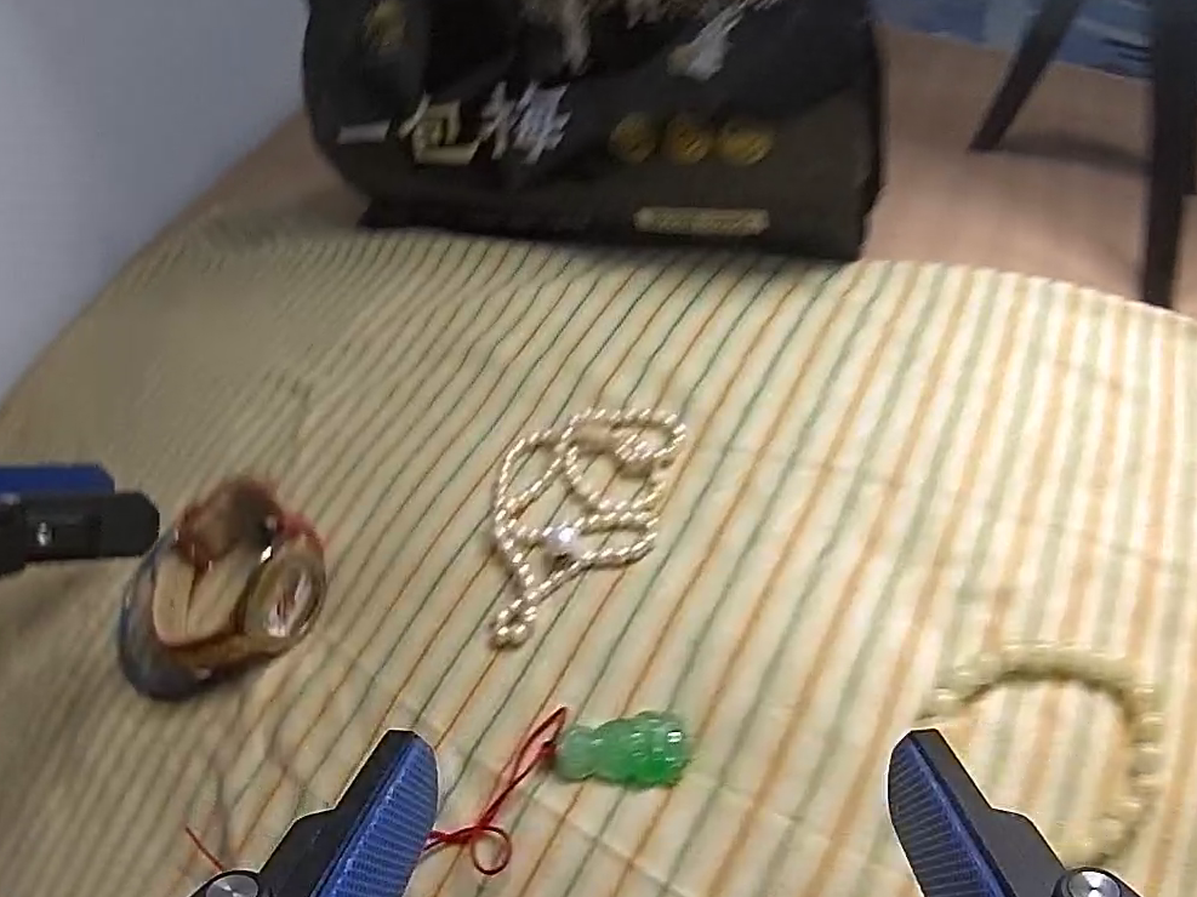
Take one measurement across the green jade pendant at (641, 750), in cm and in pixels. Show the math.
Physical size ≈ 3.1 cm
Edge pixels: (554, 750), (690, 750)
Size in the image = 690 − 554 = 136 px
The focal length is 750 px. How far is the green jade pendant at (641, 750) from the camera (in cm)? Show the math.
Distance from the camera = focal length × physical size ÷ size in the image = 750 × 3.1 ÷ 136 = 17.1 cm
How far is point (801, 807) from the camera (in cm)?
15.0
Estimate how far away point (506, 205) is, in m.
0.268
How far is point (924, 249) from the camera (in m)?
0.249
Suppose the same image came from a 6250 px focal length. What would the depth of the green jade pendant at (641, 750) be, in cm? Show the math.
Distance from the camera = focal length × physical size ÷ size in the image = 6250 × 3.1 ÷ 136 = 142.5 cm
